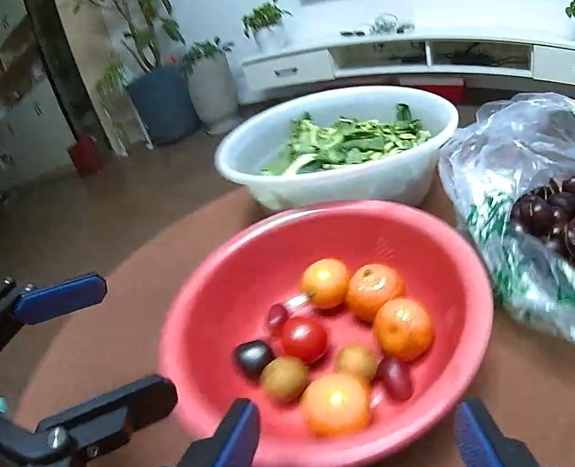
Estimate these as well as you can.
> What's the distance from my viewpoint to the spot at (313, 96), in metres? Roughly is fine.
0.44 metres
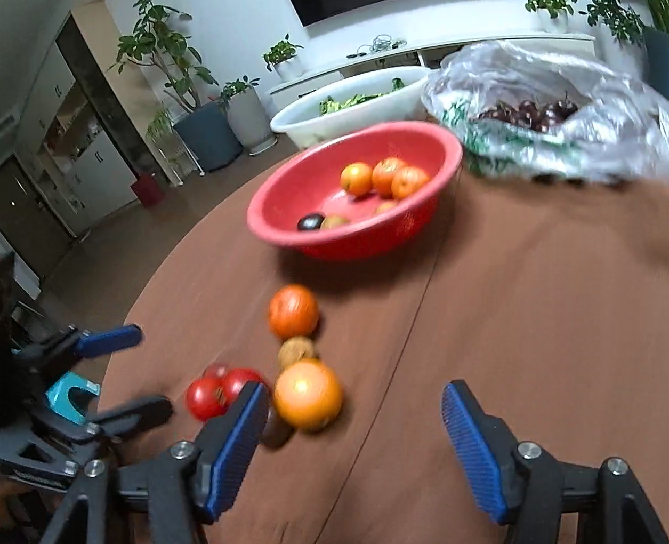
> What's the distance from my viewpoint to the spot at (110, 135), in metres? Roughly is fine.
2.58 metres
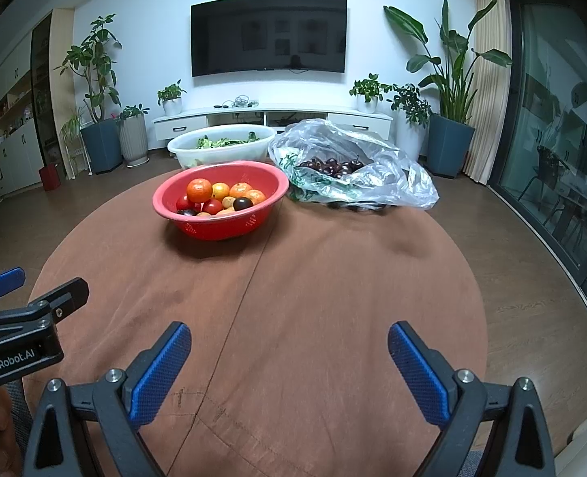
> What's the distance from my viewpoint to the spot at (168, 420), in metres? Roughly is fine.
0.13 metres
